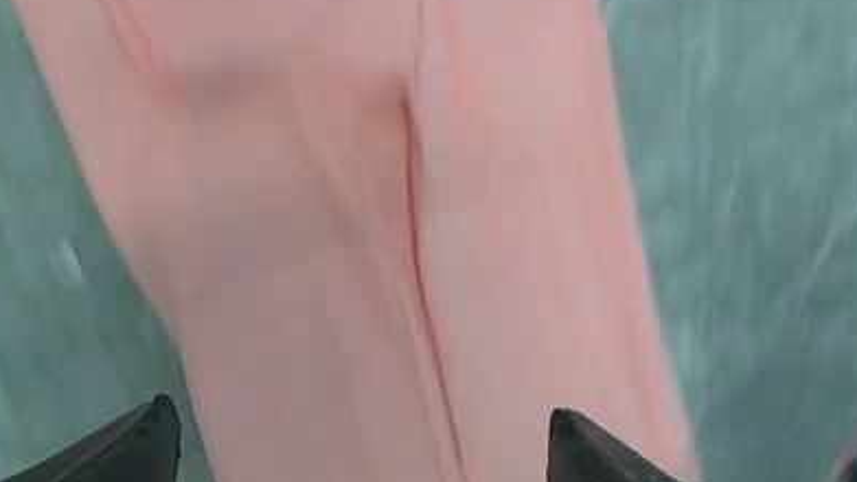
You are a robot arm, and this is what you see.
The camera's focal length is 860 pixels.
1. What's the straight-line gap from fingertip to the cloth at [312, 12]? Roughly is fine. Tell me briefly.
It's 0.22 meters.
